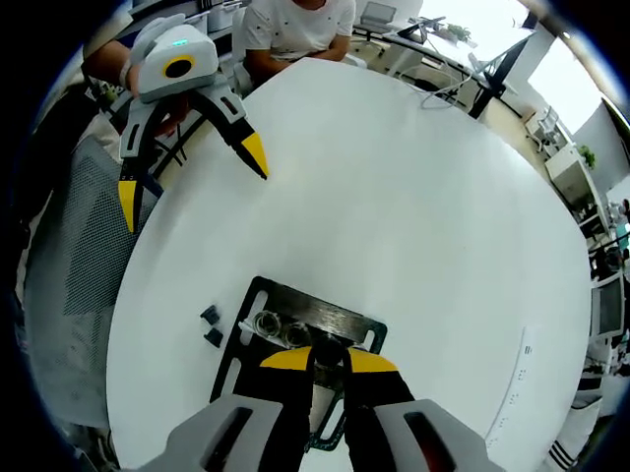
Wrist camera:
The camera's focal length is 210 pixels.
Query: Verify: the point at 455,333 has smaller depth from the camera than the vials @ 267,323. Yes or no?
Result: No
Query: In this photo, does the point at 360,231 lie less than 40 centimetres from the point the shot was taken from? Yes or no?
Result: Yes
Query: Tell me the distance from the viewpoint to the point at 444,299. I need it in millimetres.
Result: I'd estimate 197 millimetres.
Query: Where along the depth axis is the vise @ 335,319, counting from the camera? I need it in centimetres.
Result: Approximately 14.8 centimetres.
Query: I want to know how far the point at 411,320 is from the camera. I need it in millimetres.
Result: 189 millimetres from the camera.
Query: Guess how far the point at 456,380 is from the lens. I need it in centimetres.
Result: Estimated at 16.8 centimetres.
